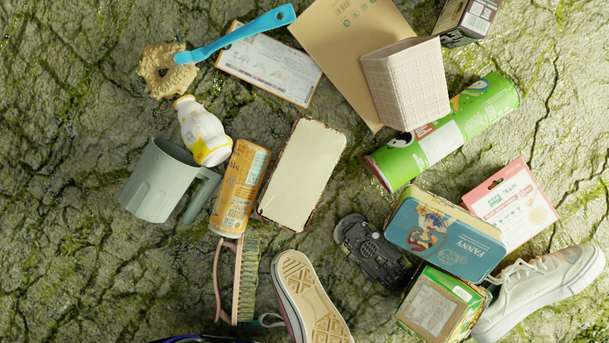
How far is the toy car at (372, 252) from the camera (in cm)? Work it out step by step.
Edge pixels: (339, 220), (405, 285)
Actual span ≈ 14.9 cm
Apparent span = √((405 - 339)² + (285 - 220)²) = 93 px
Focal length ≈ 440 px
Distance from the camera = focal length × actual span / apparent span = 440 × 14.9 / 93 = 70.5 cm
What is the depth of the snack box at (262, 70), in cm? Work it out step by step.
Edge pixels: (219, 51), (313, 94)
Actual span ≈ 15.5 cm
Apparent span = √((313 - 219)² + (94 - 51)²) = 103 px
Distance from the camera = focal length × actual span / apparent span = 440 × 15.5 / 103 = 66.2 cm
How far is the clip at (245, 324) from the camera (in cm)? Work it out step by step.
Edge pixels: (233, 326), (259, 323)
Actual span ≈ 4.3 cm
Apparent span = √((259 - 233)² + (326 - 323)²) = 26 px
Distance from the camera = focal length × actual span / apparent span = 440 × 4.3 / 26 = 72.8 cm
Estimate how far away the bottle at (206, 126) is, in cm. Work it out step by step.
Edge pixels: (179, 96), (221, 162)
Actual span ≈ 11.5 cm
Apparent span = √((221 - 179)² + (162 - 96)²) = 78 px
Distance from the camera = focal length × actual span / apparent span = 440 × 11.5 / 78 = 64.9 cm
